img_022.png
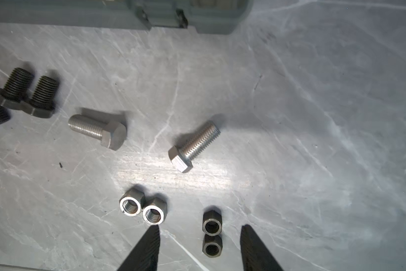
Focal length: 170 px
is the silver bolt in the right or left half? Left
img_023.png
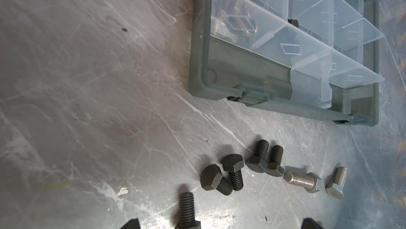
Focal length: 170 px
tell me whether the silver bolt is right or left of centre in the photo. Right
